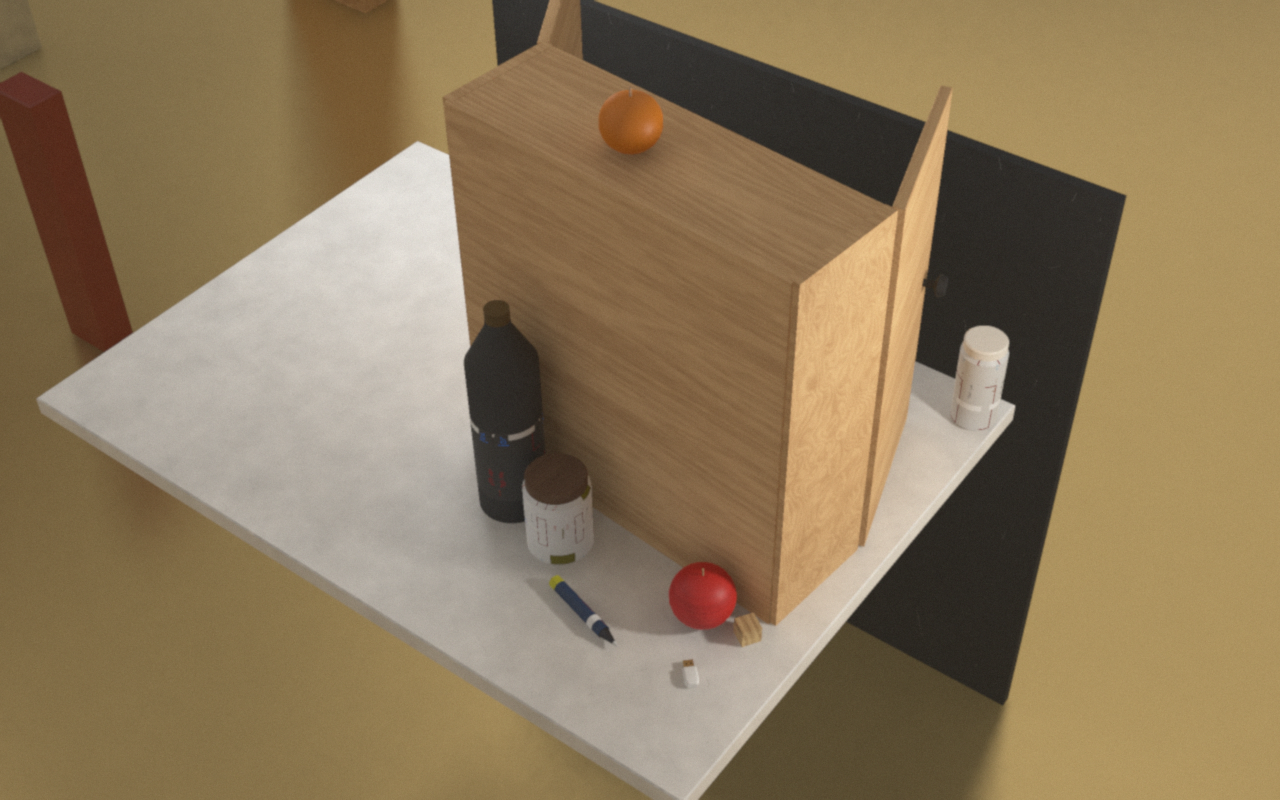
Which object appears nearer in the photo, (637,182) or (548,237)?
(637,182)

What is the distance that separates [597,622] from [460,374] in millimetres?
492

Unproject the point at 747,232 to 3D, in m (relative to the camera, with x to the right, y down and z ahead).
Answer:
(0.107, -0.166, 1.598)

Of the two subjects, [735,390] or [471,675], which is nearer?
[735,390]

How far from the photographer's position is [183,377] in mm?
2214

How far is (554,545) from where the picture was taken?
1925 millimetres

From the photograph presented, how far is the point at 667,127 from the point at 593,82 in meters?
0.123

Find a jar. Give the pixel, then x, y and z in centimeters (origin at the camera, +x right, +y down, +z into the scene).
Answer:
(558, 508), at (-9.5, 12.7, 188.5)

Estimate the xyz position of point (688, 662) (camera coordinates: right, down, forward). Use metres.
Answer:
(0.055, 0.299, 1.836)

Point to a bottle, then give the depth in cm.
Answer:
(503, 412), 187.8 cm

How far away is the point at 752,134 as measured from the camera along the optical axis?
2471 mm

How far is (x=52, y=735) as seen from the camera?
286.2cm

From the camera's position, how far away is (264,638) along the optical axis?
3.017 metres

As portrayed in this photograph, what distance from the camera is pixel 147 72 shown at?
14.739ft

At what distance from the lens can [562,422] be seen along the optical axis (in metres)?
1.968

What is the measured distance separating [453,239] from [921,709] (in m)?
1.202

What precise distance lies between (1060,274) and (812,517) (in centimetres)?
67.1

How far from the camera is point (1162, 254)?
383.7cm
